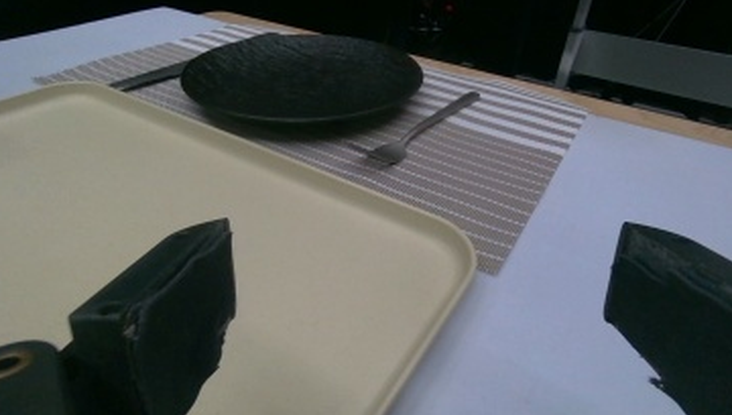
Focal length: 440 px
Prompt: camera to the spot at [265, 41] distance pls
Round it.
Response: 18 inches.

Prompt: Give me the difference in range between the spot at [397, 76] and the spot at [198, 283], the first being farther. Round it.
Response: My estimate is 13 inches.

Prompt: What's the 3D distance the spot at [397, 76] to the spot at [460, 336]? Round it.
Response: About 11 inches apart.

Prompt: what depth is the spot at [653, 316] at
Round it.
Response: 3 inches.

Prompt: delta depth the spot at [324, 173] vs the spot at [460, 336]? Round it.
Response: 3 inches more distance.

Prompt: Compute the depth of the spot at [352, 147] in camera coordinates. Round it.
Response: 13 inches from the camera.

